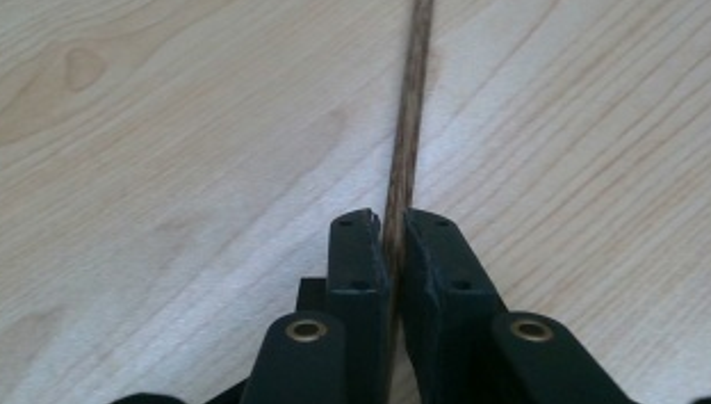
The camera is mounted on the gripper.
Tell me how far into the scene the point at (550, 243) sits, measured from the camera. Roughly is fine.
0.12 meters.
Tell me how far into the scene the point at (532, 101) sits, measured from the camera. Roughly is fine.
0.13 meters.
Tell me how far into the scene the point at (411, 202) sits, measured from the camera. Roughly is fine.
0.12 meters.
